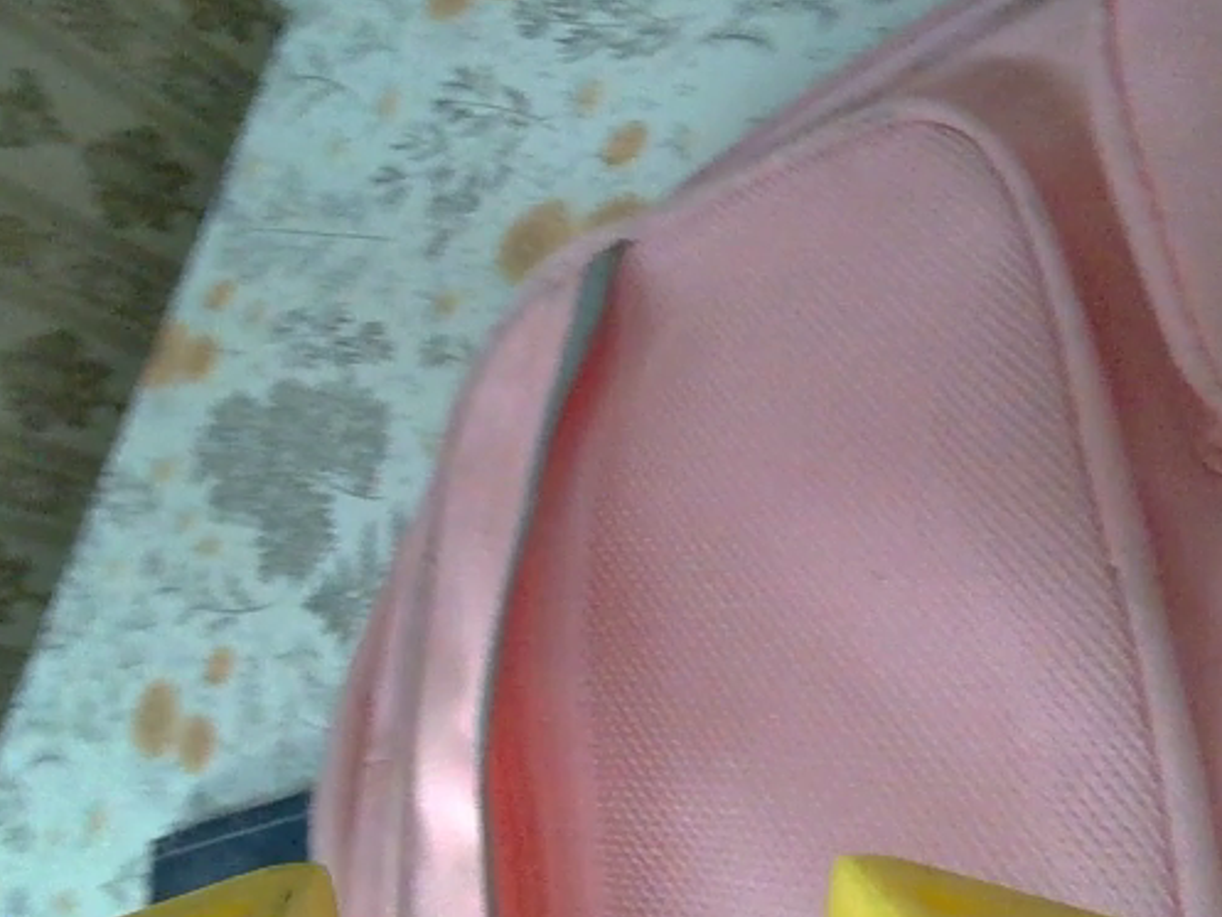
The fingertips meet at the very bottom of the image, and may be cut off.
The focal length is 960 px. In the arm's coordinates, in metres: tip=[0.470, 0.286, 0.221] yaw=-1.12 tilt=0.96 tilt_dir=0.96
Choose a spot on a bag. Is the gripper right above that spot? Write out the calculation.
Bag: pixel (883, 480)
Where the gripper would land: (834, 896)
Error right in the picture ≈ 0.015 m
Error up in the picture ≈ 0.066 m
Picture right, in the arm's axes = (cos(yaw), sin(yaw)) = (cos(-1.12), sin(-1.12)) = (0.436, -0.900)
Picture up, in the arm's axes = (-sin(yaw), cos(yaw)) = (0.900, 0.436)
Move = error right * picture right + error up * picture up = 0.015 * (0.436, -0.900) + 0.066 * (0.900, 0.436) = (0.066, 0.015) m
Target = tip + move = (0.470, 0.286) + (0.066, 0.015) = (0.536, 0.301) m
Distance to move = sqrt(0.066^2 + 0.015^2) = 0.068 m
Lined up (within 0.02 m)? 0.068 >= 0.02, so no
